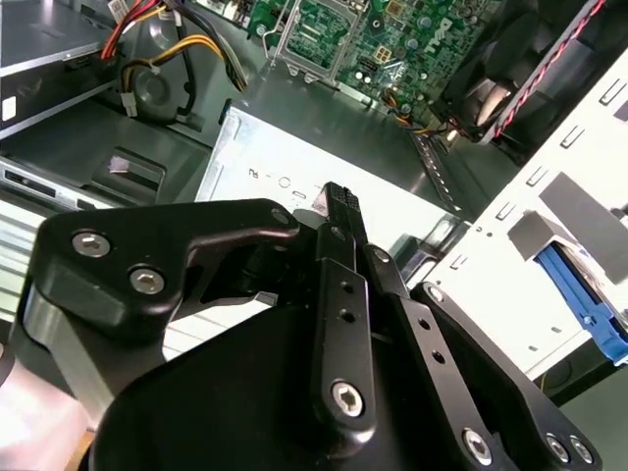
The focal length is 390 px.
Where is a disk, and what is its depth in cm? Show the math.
Position in the image: (581, 300)
Endpoints: (574, 313), (602, 293)
Size in the image = √((602 - 574)² + (313 - 293)²) = 34 px
Real size ≈ 2.6 cm
Depth = focal length × real size / size in the image = 390 × 2.6 / 34 = 29.8 cm
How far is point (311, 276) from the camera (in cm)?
10.2
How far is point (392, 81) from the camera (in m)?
0.310
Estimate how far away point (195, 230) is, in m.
0.091
